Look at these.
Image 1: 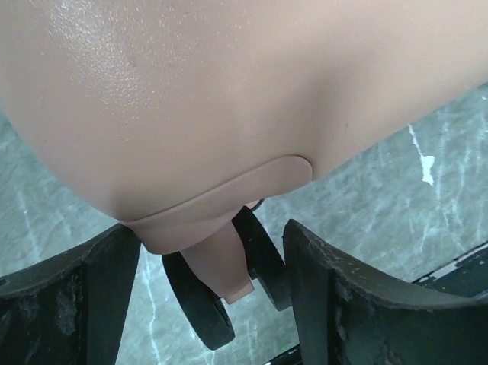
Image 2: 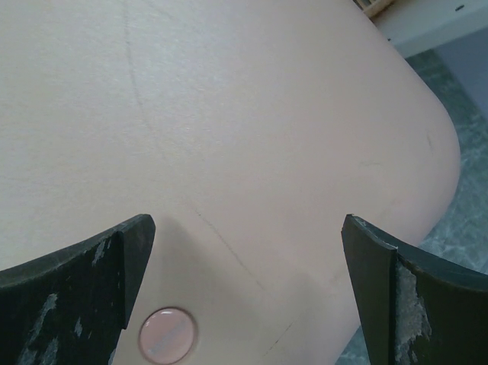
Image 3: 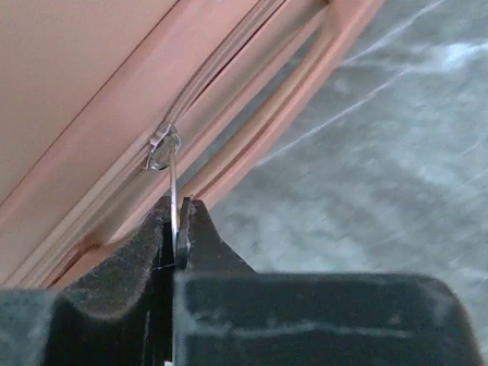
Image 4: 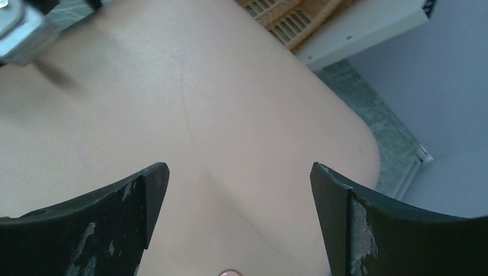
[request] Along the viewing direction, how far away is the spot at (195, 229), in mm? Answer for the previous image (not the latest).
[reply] 110
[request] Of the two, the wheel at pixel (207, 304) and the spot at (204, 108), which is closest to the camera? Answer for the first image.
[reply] spot at (204, 108)
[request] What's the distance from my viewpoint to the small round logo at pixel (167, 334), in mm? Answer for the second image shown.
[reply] 160
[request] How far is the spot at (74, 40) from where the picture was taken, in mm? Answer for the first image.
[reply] 74
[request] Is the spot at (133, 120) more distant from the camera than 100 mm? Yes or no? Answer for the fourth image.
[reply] yes
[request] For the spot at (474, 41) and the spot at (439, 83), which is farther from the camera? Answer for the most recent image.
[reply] spot at (439, 83)
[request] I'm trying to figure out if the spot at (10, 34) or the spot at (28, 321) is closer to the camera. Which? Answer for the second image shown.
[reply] spot at (28, 321)
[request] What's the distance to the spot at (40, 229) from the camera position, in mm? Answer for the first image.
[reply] 312
